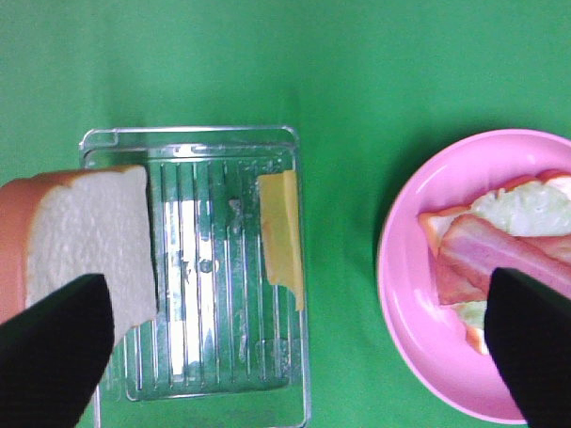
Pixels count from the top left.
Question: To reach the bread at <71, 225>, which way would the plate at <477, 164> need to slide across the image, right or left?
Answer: left

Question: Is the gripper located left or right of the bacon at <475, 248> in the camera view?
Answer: left

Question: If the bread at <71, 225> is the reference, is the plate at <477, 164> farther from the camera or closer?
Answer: farther

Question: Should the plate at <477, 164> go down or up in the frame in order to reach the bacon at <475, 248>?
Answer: down

